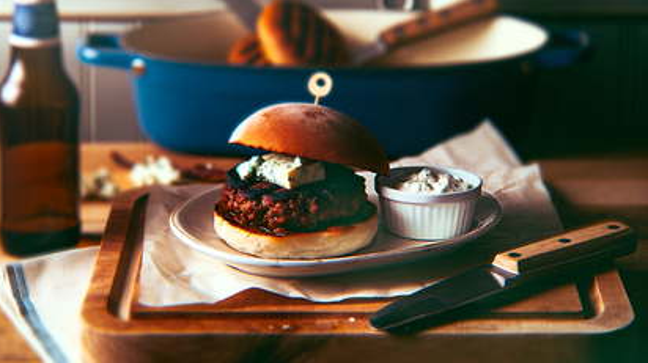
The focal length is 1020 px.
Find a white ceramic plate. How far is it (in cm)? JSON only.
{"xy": [360, 260], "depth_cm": 62.4}
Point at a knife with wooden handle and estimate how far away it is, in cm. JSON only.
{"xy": [511, 271], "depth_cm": 64.0}
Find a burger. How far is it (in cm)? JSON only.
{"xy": [301, 184], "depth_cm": 66.7}
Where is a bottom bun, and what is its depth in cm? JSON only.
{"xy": [299, 239], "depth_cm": 63.7}
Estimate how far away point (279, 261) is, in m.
0.619
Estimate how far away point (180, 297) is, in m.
0.627
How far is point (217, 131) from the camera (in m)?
0.940
